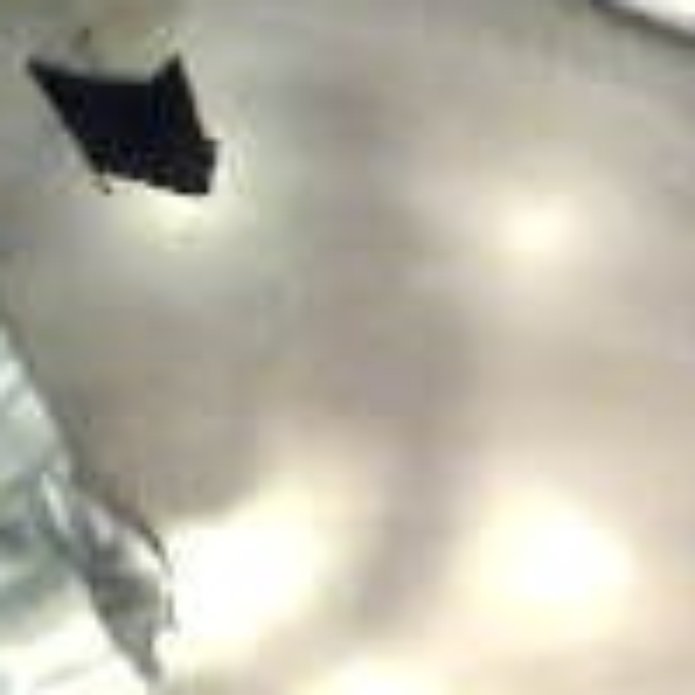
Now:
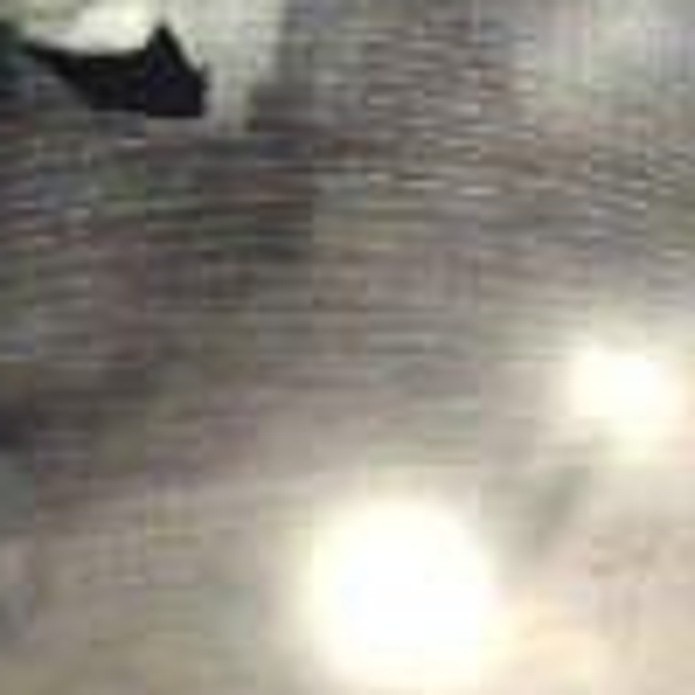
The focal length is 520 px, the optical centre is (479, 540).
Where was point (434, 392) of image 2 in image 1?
[369, 620]
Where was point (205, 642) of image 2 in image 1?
out of view
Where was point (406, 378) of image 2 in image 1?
[358, 615]
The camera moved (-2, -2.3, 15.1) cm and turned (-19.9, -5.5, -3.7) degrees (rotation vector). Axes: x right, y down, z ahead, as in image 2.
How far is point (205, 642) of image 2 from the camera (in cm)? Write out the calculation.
In image 1: out of view, so can't triangulate
Estimated depth ≈ 10.3 cm
